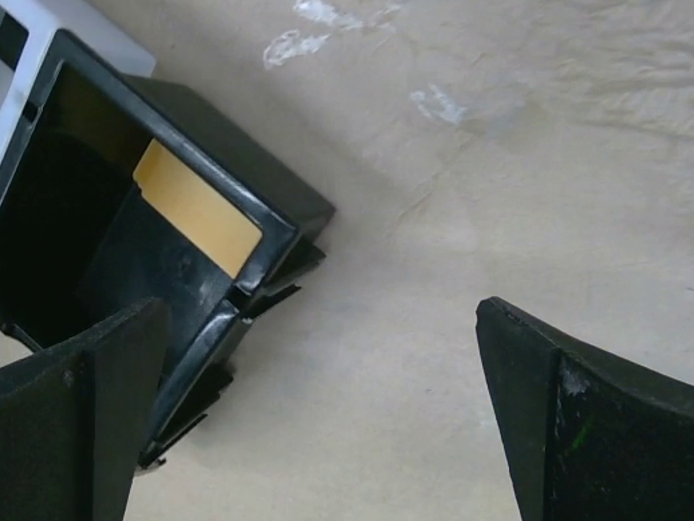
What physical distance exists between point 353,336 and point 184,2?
7.28 inches

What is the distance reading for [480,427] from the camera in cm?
24.9

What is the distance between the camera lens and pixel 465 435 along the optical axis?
0.251 meters

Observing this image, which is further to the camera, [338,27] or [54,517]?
[338,27]

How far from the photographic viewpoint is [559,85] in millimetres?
211

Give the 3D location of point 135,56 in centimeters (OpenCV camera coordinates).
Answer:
(-10.3, -9.9, 25.0)

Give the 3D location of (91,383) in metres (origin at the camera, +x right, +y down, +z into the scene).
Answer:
(-0.050, 0.024, 0.101)

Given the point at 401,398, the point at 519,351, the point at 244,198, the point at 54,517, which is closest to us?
the point at 54,517

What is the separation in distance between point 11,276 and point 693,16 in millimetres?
309

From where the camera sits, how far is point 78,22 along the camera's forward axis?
9.15 inches

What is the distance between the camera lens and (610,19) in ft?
0.661

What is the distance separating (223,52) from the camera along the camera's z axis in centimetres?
25.2

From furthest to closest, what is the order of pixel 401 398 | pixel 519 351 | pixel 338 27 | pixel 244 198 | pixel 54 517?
pixel 401 398
pixel 338 27
pixel 244 198
pixel 519 351
pixel 54 517

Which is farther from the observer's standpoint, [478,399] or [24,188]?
[478,399]

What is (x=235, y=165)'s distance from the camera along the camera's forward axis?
19.7 centimetres

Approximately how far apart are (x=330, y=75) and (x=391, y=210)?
0.068m

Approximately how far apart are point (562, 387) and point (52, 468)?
9.2cm

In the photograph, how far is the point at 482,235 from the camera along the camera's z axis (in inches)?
9.11

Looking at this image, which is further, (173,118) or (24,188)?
(24,188)

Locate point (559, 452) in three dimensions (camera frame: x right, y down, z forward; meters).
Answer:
(0.040, 0.036, 0.101)

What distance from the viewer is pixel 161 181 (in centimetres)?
26.5

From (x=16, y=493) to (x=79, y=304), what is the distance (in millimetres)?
255

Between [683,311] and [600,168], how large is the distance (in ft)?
0.216
